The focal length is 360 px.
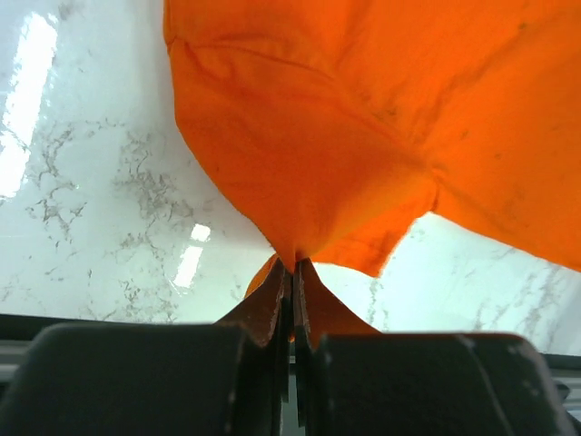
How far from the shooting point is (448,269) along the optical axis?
0.988ft

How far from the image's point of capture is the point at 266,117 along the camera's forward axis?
0.181 meters

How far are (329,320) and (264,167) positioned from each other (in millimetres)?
118

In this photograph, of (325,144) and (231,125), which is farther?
(325,144)

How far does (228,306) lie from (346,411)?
0.201m

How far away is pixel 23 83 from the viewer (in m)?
0.140

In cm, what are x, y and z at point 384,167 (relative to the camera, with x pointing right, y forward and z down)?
(5.4, 21.6, -3.1)

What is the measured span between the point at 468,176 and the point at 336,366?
0.880 ft

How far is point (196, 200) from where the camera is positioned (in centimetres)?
18.8

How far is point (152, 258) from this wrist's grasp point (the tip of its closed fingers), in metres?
0.085

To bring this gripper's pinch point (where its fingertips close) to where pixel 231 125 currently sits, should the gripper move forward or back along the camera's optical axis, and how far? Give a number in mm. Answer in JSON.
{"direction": "forward", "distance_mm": 26}

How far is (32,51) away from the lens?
13.7 centimetres

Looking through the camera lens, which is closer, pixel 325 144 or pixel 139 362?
pixel 139 362

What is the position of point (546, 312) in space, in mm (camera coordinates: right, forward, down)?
(293, 411, 108)

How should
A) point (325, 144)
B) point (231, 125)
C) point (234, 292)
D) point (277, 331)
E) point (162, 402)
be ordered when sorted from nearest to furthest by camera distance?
point (162, 402) → point (277, 331) → point (231, 125) → point (325, 144) → point (234, 292)

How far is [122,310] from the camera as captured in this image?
0.633ft

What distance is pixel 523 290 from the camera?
0.369 metres

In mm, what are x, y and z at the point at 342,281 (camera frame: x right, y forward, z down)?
(34, 254, 44)

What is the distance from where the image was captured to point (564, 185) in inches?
12.30

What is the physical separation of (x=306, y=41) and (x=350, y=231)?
0.113 meters

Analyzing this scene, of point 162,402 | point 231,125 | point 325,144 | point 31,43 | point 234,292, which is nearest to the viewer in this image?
point 162,402

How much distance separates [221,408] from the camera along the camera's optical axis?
0.031 metres

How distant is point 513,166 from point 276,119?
208mm

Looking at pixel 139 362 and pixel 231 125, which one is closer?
pixel 139 362

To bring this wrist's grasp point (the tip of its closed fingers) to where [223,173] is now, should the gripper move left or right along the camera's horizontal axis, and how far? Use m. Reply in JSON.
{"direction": "left", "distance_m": 0.035}

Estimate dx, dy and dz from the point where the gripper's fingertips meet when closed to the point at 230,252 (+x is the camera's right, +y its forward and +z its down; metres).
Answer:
(-0.036, 0.058, 0.001)

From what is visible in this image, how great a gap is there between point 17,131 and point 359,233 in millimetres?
188
